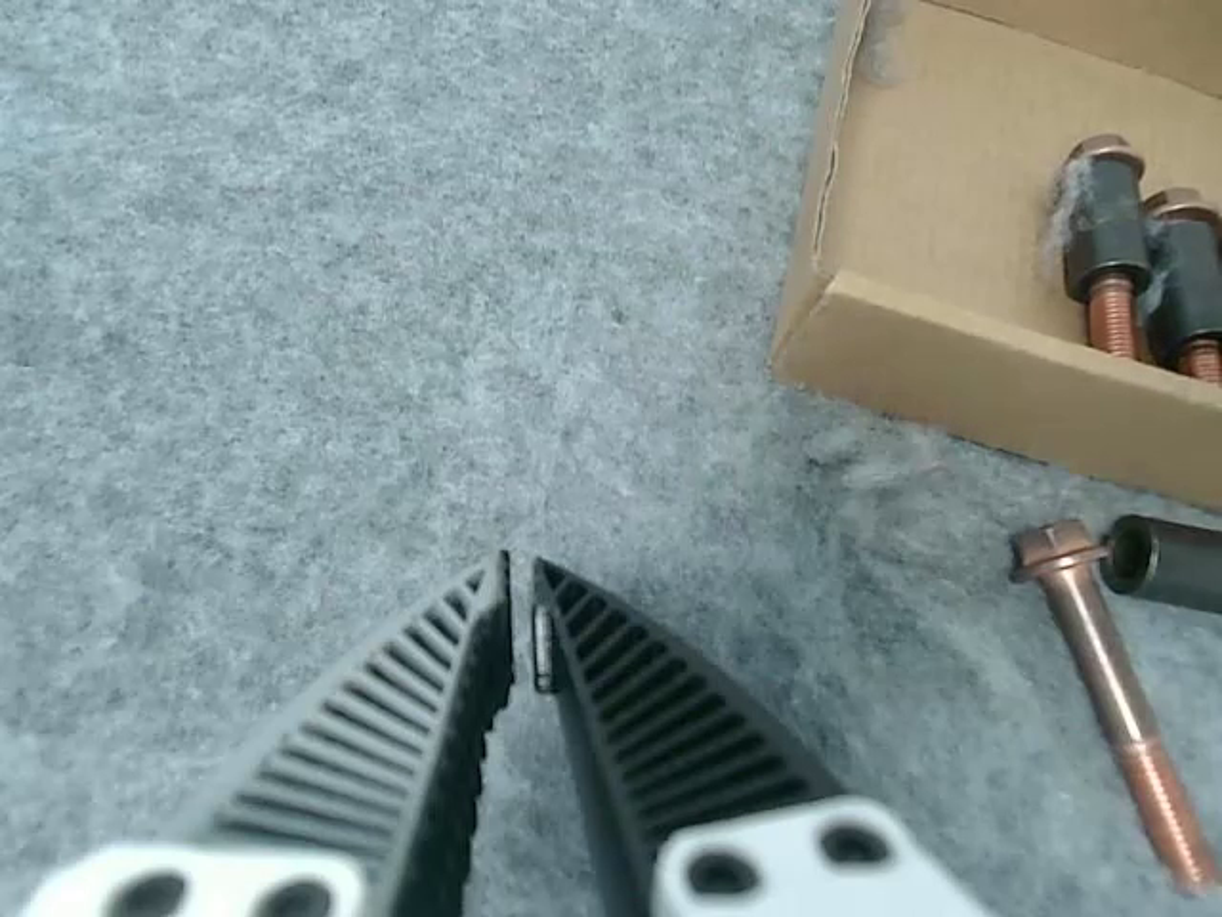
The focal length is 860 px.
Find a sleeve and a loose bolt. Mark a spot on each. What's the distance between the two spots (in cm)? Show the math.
Sleeve: pixel (1169, 562), depth ≈ 18.1 cm
Loose bolt: pixel (1117, 709), depth ≈ 17.4 cm
Difference in the image plane ≈ 3.2 cm
Depth difference = 18.1 − 17.4 = 0.7 cm
Straight-line distance = √(difference in the image plane² + depth difference²) = √(3.2² + 0.7²) = 3.3 cm
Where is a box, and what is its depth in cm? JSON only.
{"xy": [993, 383], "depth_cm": 17.9}
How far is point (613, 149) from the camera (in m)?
0.23
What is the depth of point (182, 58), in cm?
22.8
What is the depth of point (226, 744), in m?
0.16
